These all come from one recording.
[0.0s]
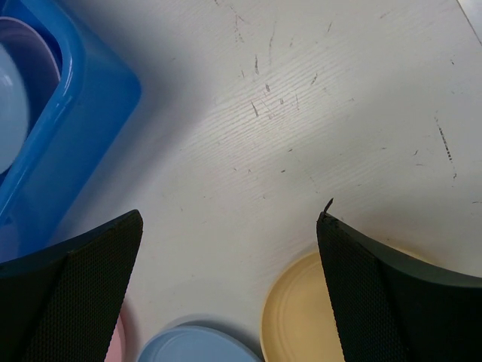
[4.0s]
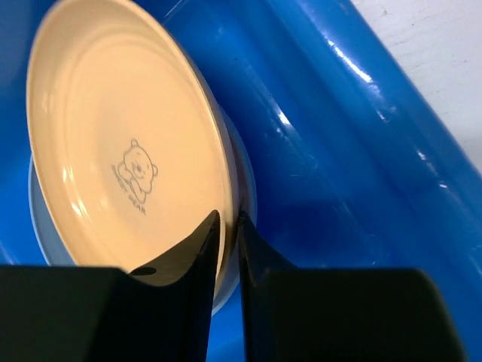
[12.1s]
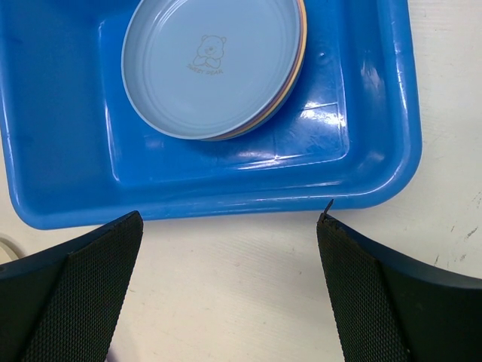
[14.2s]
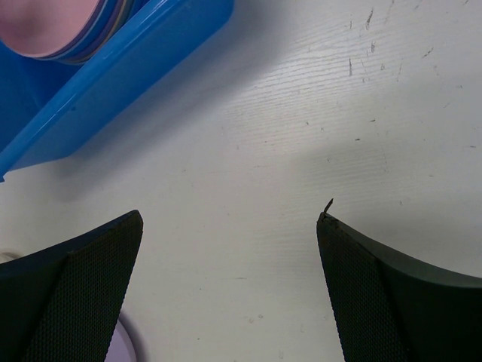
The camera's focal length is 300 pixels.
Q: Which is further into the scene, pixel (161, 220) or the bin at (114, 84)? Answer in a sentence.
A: Between pixel (161, 220) and the bin at (114, 84), the one lying at greater depth is pixel (161, 220).
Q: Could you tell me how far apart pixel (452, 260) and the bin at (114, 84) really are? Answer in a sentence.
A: Going straight from pixel (452, 260) to the bin at (114, 84) covers 36.1 centimetres.
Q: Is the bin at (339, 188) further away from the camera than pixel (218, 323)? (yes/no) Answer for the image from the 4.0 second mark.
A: no
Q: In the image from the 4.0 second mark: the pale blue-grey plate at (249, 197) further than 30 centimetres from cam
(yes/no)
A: no
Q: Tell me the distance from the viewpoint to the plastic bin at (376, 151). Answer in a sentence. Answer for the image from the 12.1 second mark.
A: The range from the camera to the plastic bin at (376, 151) is 24.2 centimetres.
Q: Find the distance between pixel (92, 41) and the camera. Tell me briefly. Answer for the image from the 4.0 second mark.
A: The camera is separated from pixel (92, 41) by 17.5 centimetres.
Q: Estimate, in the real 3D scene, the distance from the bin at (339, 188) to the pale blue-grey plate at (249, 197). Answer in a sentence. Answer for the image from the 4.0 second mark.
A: The distance of the bin at (339, 188) from the pale blue-grey plate at (249, 197) is about 6.2 centimetres.
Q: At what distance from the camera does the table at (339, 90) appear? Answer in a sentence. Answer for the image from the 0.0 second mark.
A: The estimated depth of the table at (339, 90) from the camera is 27.2 centimetres.
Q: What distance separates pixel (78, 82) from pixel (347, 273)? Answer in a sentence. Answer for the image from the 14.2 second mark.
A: A string stretched from pixel (78, 82) to pixel (347, 273) would measure 25.2 centimetres.
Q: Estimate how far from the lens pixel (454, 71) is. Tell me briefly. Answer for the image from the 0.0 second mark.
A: Measured from the camera, pixel (454, 71) is 24.1 centimetres away.
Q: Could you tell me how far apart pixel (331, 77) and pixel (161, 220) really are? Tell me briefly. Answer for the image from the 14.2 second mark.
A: The straight-line distance between pixel (331, 77) and pixel (161, 220) is 26.8 centimetres.
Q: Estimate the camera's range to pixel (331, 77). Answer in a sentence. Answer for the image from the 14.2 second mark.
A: The distance between the camera and pixel (331, 77) comes out to 28.7 centimetres.
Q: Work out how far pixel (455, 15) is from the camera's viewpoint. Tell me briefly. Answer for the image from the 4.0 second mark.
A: The camera depth at pixel (455, 15) is 17.0 centimetres.
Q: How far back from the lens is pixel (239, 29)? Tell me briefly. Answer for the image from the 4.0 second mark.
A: Pixel (239, 29) appears at a camera distance of 20.2 centimetres.
